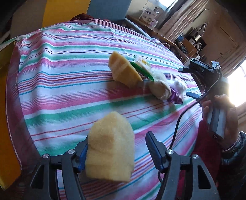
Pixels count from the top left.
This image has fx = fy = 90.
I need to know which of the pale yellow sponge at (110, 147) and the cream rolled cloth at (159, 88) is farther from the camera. The cream rolled cloth is the farther one.
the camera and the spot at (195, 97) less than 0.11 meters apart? No.
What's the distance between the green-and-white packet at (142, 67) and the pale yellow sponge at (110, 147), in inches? Straight line: 6.5 inches.
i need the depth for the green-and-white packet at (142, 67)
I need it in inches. Maybe 7.2 inches.
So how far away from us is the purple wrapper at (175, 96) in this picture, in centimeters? Roughly 20.7 centimeters.
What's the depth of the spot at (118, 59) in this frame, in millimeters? Estimated at 153 millimeters.
